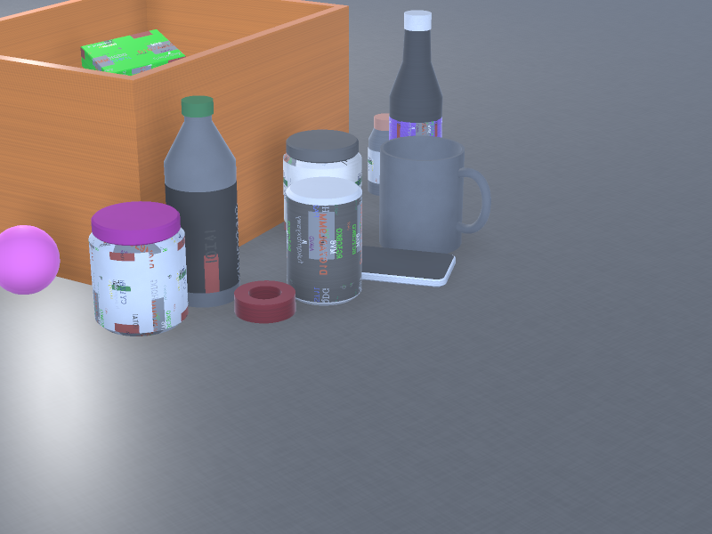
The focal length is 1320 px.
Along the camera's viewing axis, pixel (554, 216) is 5.0 ft out.
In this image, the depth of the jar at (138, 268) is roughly 3.9 ft.
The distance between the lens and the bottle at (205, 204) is 4.1 ft.
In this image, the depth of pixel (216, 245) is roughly 4.1 ft.
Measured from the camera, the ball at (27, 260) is 4.1 ft away.
